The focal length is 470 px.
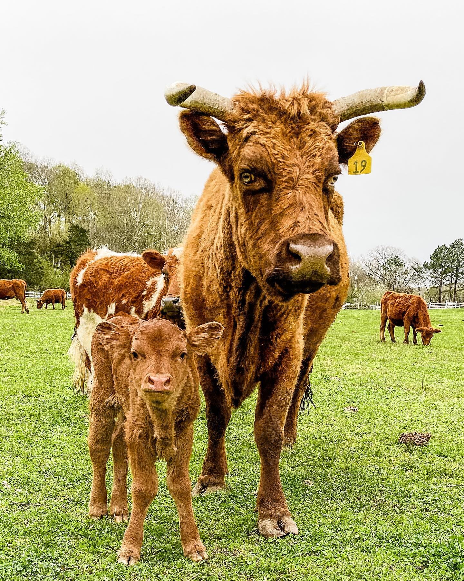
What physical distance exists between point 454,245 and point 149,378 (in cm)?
7771

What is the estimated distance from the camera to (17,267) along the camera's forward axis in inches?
1485

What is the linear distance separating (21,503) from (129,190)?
149ft

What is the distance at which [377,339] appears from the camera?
65.0ft

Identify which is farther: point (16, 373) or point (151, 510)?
point (16, 373)

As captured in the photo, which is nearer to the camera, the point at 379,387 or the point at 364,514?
the point at 364,514

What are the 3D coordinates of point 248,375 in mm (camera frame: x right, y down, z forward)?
(143, 716, 3973)

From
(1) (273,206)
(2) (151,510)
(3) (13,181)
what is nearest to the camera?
(1) (273,206)

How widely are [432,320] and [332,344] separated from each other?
61.5 feet

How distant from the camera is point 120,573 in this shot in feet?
9.70

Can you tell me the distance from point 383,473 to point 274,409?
1.69 m

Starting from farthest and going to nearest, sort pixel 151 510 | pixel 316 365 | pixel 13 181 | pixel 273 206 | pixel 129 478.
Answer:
pixel 13 181 → pixel 316 365 → pixel 129 478 → pixel 151 510 → pixel 273 206

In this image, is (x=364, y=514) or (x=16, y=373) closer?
(x=364, y=514)

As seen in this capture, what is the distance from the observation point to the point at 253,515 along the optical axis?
12.5 feet

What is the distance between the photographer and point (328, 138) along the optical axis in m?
3.38

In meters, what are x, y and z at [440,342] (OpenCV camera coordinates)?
(8.32, 2.08, 18.75)

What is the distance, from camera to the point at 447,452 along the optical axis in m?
5.34

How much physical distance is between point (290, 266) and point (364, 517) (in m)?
2.29

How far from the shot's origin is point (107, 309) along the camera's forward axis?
7531mm

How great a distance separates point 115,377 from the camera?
355 centimetres

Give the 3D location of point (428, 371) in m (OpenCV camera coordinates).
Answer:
(4.80, 1.98, 11.52)

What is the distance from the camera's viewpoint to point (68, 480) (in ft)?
14.7

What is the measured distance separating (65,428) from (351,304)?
5200 centimetres
